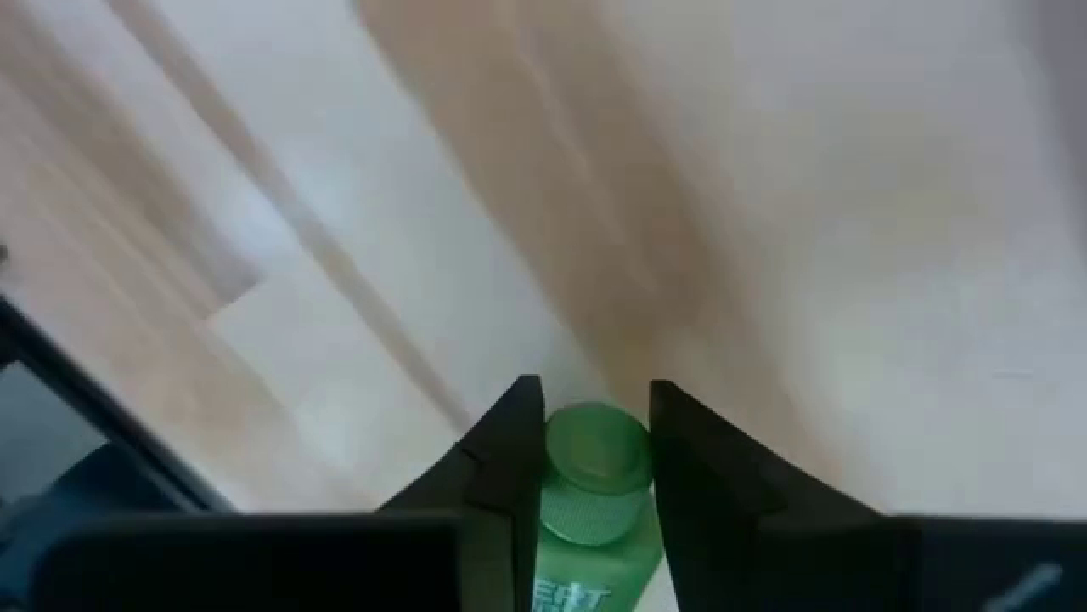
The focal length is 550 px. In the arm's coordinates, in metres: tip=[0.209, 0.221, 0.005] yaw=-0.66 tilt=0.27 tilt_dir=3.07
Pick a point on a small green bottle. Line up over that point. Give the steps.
Small green bottle: at (593, 493)
Where the gripper would land: (599, 402)
Error right in the picture: about 0.003 m
Error up in the picture: about 0.000 m
Picture right, in the arm's axes = (cos(yaw), sin(yaw)) = (cos(-0.66), sin(-0.66)) = (0.790, -0.613)
Picture up, in the arm's axes = (-sin(yaw), cos(yaw)) = (0.613, 0.790)
Move = error right * picture right + error up * picture up = 0.003 * (0.790, -0.613) + 0.000 * (0.613, 0.790) = (0.002, -0.002) m
Goal = tip + move = (0.209, 0.221) + (0.002, -0.002) = (0.211, 0.219) m
Length of the move = sqrt(0.002^2 + (-0.002)^2) = 0.003 m
Lined up before moving (within 0.02 m)? 0.003 < 0.02, so yes
